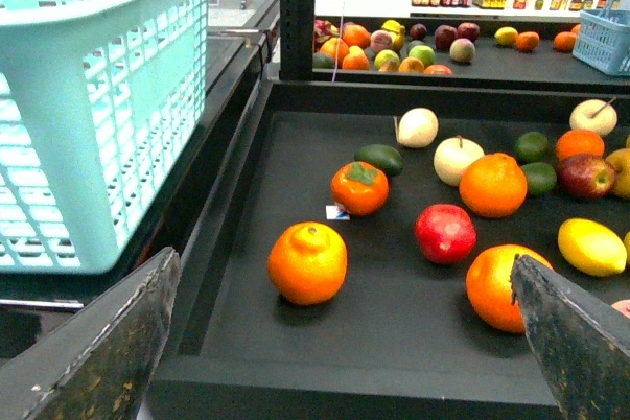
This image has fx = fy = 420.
Would the gripper still be short of the pale green plastic basket at column 91, row 85 after advancing 80 millimetres in the direction it points?
yes
How far should the hand move laterally to line up with the pale green plastic basket at column 91, row 85? A rough figure will do. Spell it out.
left: one hundred forty-eight millimetres
